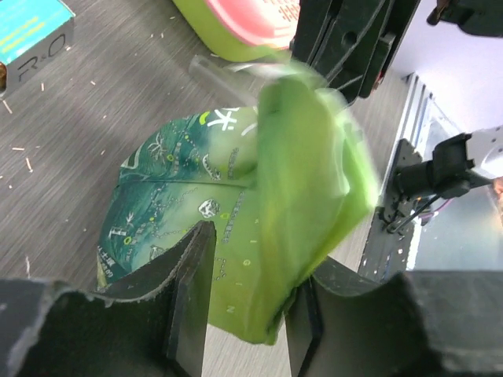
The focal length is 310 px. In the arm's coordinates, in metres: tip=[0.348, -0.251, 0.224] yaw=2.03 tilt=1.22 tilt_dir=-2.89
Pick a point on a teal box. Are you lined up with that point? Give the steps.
Teal box: at (37, 27)
Going straight down, the gripper lands at: (146, 256)
Gap right in the image ≈ -0.124 m
Gap up in the image ≈ 0.189 m
Image right, in the arm's axes = (cos(yaw), sin(yaw)) = (cos(2.03), sin(2.03)) = (-0.443, 0.896)
Image up, in the arm's axes = (-sin(yaw), cos(yaw)) = (-0.896, -0.443)
Move = gap right * image right + gap up * image up = -0.124 * (-0.443, 0.896) + 0.189 * (-0.896, -0.443) = (-0.114, -0.195) m
Target = tip + move = (0.348, -0.251) + (-0.114, -0.195) = (0.234, -0.446) m
Length of the move = sqrt((-0.114)^2 + (-0.195)^2) = 0.226 m
Lined up (within 0.02 m)? 0.226 >= 0.02, so no
